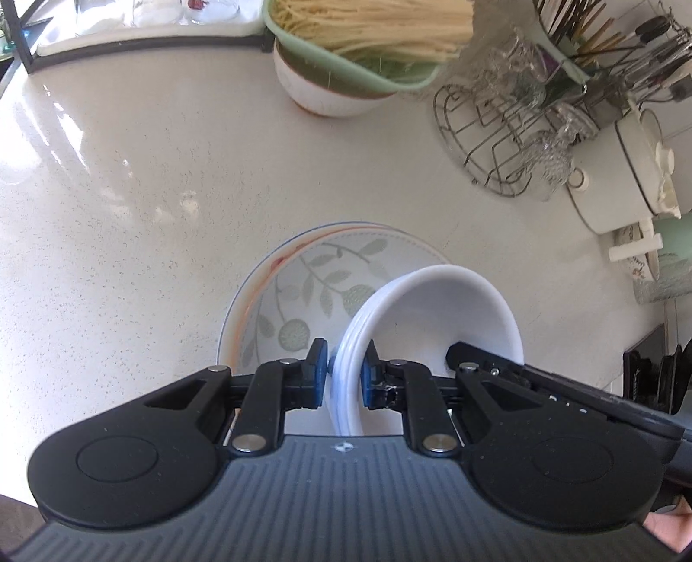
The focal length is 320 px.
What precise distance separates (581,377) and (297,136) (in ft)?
1.539

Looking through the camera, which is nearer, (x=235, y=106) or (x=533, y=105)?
(x=235, y=106)

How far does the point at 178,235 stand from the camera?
8.19 inches

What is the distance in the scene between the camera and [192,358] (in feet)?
0.635

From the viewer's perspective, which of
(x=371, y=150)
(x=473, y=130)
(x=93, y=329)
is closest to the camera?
(x=93, y=329)

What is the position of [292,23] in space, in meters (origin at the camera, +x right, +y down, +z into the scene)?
(-0.037, -0.172, 0.174)

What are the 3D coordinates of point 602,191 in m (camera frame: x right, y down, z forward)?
(0.397, -0.123, 0.371)

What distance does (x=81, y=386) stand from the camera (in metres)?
0.155

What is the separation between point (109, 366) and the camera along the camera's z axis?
6.61 inches

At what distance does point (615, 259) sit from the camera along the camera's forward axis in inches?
16.22

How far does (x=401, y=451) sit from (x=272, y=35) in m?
0.345

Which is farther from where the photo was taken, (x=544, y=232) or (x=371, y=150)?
(x=544, y=232)

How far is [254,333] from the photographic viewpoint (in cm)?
17.6

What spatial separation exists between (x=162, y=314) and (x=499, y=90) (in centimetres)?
39.9

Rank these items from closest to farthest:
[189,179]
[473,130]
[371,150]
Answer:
[189,179] → [371,150] → [473,130]

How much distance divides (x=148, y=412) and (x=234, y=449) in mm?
25

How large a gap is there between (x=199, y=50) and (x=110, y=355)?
286 mm

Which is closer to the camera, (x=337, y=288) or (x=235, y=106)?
(x=337, y=288)

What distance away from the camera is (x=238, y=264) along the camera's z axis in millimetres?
221

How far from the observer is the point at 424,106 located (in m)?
0.331

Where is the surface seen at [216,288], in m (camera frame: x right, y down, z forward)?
(-0.089, 0.012, 0.211)

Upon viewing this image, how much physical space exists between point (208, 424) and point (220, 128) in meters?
0.239

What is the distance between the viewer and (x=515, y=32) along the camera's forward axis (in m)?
0.266
